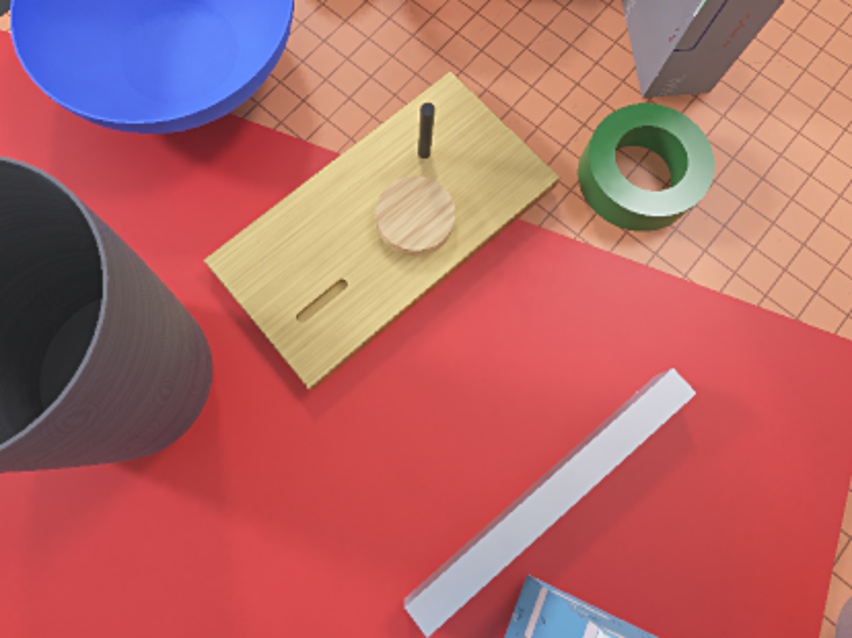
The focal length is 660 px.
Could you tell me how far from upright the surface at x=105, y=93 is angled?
56°.

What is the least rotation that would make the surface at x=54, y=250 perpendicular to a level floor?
3°.

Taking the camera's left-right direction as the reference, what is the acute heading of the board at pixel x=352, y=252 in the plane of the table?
41°.

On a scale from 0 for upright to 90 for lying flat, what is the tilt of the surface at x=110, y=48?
61°.

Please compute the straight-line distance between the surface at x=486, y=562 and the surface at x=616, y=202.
16 centimeters.

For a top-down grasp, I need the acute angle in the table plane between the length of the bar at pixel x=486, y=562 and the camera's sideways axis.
40°.

